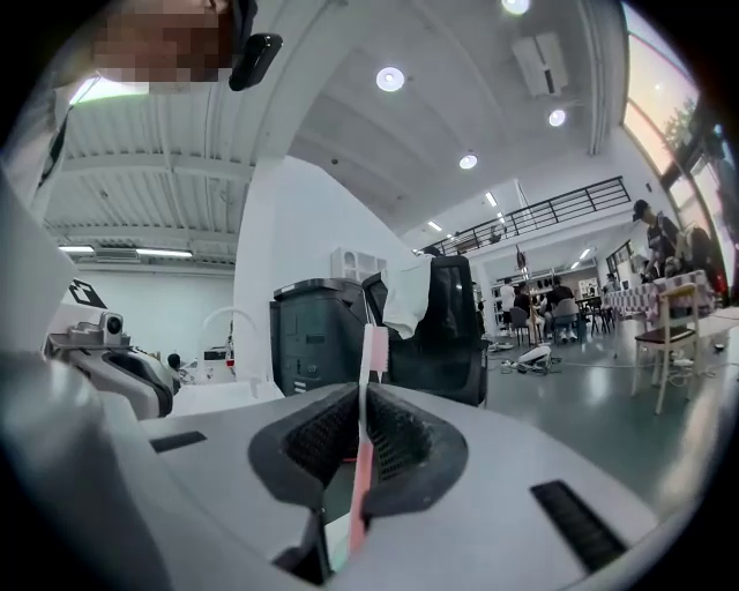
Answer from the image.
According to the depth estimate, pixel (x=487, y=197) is 4.47 m from the camera.
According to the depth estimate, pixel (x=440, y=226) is 5.88 m from the camera.
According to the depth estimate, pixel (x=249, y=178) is 1.48 m from the camera.
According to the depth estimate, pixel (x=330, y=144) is 3.90 m from the camera.
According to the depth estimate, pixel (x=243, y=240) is 1.12 m from the camera.
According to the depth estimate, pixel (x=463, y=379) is 0.61 m from the camera.
